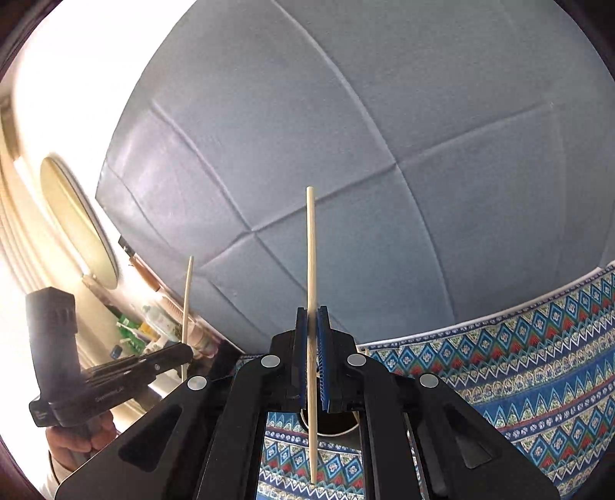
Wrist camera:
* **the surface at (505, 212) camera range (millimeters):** 202
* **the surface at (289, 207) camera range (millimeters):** 289
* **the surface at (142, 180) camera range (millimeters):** 333
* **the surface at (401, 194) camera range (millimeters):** 237
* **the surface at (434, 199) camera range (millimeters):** 228
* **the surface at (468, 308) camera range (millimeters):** 318
